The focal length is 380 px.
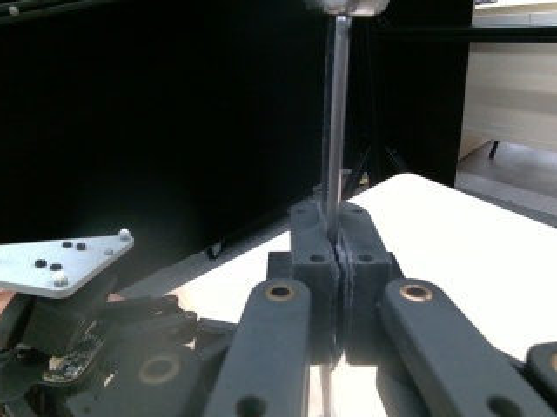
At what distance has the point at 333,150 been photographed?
0.09 meters

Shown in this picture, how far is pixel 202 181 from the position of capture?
4.326 feet

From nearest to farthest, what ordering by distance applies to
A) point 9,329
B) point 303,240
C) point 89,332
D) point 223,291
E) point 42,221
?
point 303,240 → point 9,329 → point 89,332 → point 223,291 → point 42,221

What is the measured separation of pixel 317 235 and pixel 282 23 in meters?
1.29

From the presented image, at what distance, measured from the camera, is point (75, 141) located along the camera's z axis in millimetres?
1075

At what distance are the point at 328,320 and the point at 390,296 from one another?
0.059 feet

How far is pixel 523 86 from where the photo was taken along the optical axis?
134.3 cm

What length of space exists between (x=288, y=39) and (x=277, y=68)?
0.330 feet

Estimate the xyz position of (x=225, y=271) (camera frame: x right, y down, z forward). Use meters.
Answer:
(-0.070, 0.084, 0.506)

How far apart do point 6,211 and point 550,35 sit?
146.6 cm

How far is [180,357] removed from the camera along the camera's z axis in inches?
2.21

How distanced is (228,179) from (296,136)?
1.009ft

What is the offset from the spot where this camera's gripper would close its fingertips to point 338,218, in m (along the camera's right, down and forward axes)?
(0.002, -0.004, -0.018)

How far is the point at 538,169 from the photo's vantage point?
5.332 feet

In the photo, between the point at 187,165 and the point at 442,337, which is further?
the point at 187,165

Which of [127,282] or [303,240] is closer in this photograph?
[303,240]

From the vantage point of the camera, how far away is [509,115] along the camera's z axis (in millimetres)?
1438

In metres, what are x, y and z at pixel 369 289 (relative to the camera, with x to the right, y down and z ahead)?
(0.019, 0.017, 0.078)

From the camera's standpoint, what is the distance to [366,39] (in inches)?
49.51

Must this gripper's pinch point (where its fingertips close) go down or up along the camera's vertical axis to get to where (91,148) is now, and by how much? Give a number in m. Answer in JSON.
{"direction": "up", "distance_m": 0.178}

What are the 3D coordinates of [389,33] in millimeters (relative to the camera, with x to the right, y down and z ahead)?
(364, -576, 1226)

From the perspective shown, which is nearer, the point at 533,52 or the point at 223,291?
the point at 223,291

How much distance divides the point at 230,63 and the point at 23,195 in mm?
709

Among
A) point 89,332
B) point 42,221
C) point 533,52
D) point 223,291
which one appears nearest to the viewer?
point 89,332

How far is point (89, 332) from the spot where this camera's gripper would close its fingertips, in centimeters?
17.1

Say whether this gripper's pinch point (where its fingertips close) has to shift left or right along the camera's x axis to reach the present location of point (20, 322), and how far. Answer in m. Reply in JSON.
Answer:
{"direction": "left", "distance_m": 0.134}

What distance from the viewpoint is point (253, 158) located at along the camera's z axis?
4.525 ft
